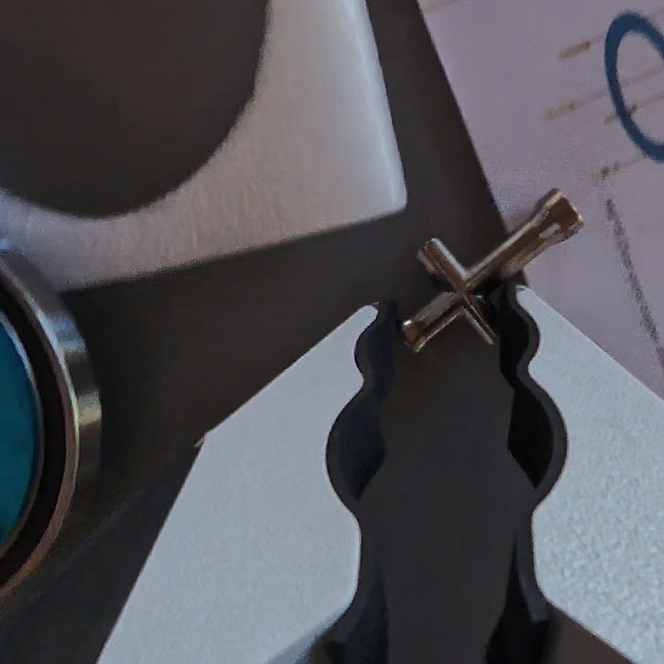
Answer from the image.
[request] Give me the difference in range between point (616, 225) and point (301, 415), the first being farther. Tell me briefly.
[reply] 42 mm.
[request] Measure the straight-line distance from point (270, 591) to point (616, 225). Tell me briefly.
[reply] Around 111 mm.
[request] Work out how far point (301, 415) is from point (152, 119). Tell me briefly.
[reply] That's roughly 90 mm.
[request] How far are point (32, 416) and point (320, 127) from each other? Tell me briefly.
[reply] It's about 79 mm.
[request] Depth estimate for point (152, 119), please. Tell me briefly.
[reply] About 162 mm.
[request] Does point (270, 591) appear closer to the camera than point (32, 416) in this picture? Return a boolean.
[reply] True
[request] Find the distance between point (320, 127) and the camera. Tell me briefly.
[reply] 136 mm or so.
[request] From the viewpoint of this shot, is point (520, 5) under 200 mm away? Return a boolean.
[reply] True
